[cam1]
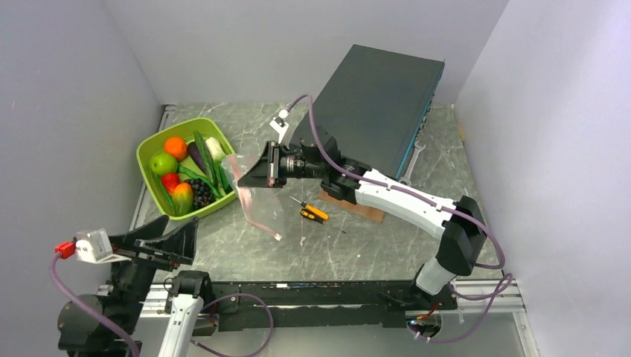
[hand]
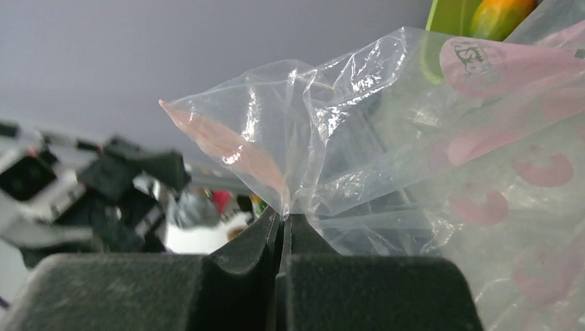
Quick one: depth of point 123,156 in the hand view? 316 mm
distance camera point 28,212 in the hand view 284 mm
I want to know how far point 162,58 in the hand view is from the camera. 513 mm
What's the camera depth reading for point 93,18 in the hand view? 460 mm
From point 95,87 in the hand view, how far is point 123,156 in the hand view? 304 mm
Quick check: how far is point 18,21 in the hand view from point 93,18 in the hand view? 109 mm
